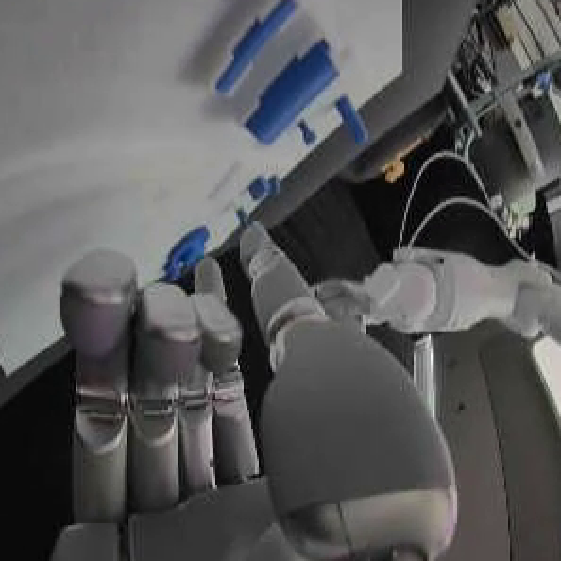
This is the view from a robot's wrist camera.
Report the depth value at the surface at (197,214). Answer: It's 273 millimeters away.
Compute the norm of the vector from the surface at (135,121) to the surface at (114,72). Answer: Straight line: 31 millimeters.
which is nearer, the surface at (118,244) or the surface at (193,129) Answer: The surface at (193,129) is nearer.
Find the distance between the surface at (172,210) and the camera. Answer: The camera is 222 millimeters from the surface at (172,210).
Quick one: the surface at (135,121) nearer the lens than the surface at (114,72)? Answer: No
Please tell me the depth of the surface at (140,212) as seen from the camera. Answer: That's 181 millimeters.
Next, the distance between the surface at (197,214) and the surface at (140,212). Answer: Somewhere around 94 millimeters.
